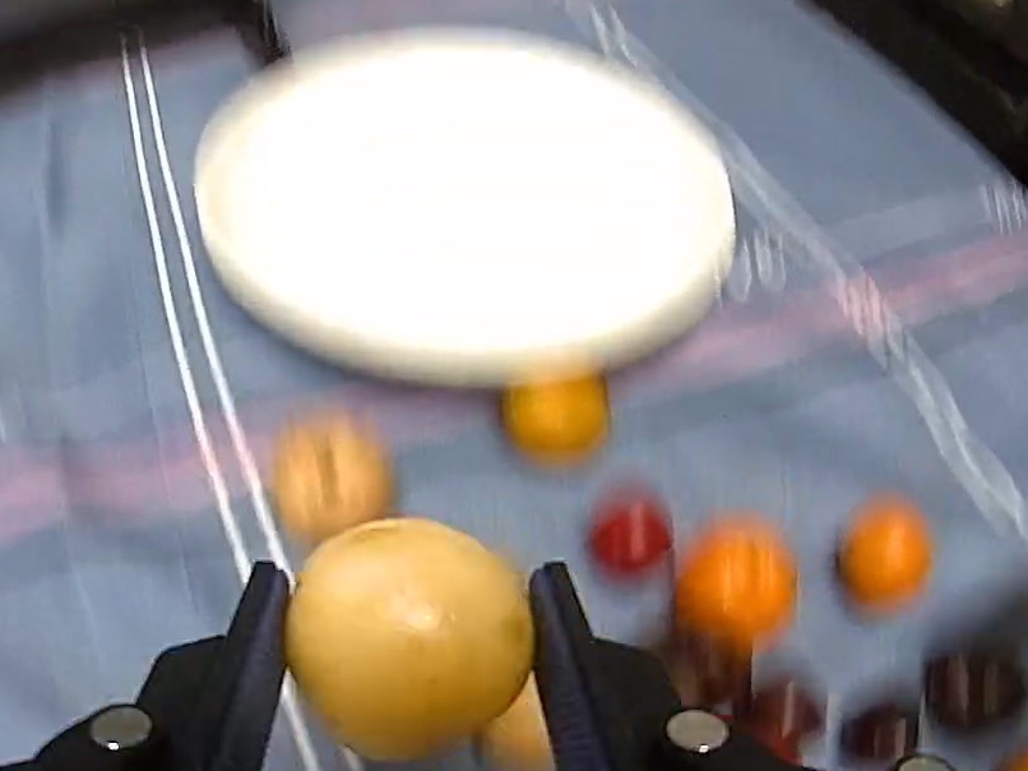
Someone named the side of the red fruit located at <629, 536> that the tan round fruit located at <408, 628> is on and got it wrong. Which side did they name, right or left?
right
Putting the red fruit located at <629, 536> and the tan round fruit located at <408, 628> in a lunchbox without changing their sideways order in the image, on which side does the tan round fruit located at <408, 628> end up: left or right?
left
